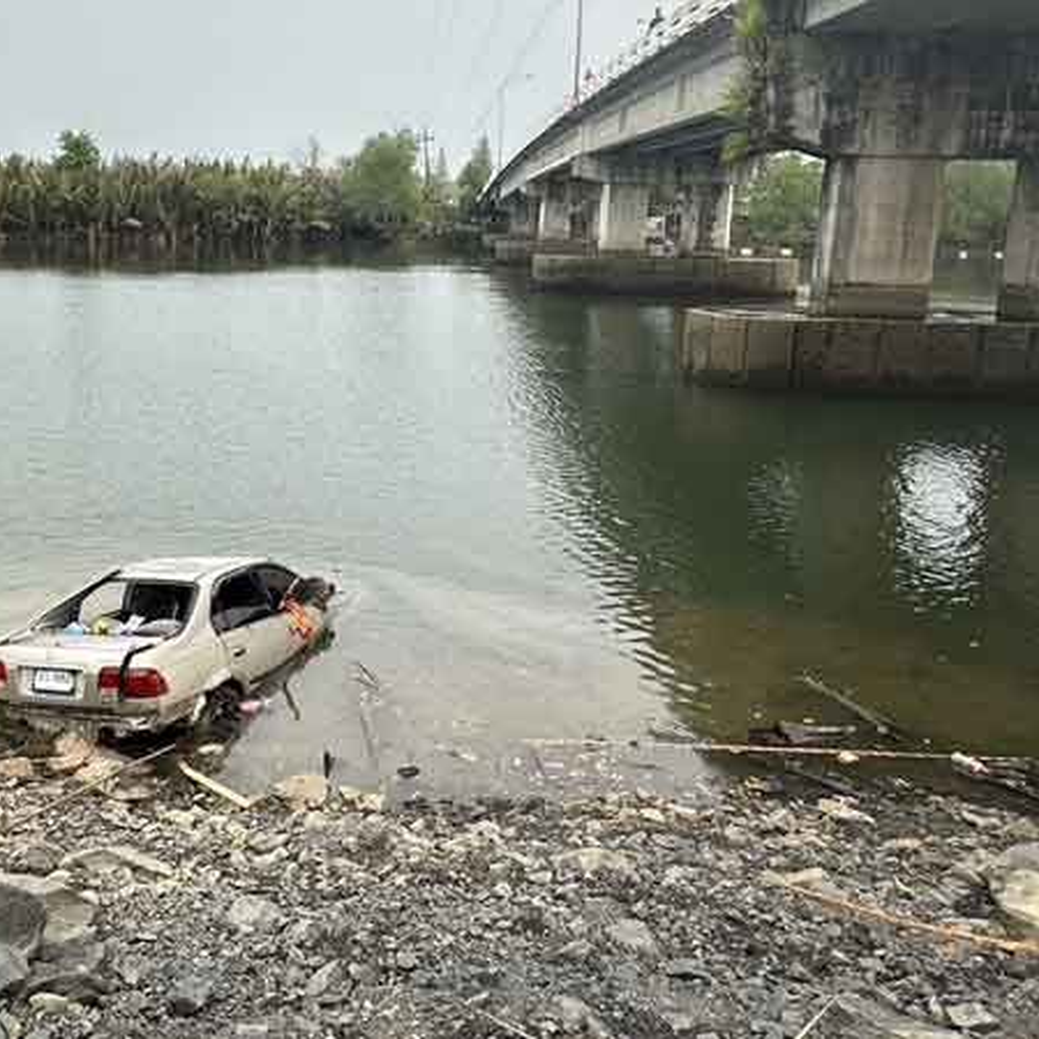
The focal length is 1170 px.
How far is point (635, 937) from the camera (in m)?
6.805
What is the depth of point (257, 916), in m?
6.914
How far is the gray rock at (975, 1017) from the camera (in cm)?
599.2
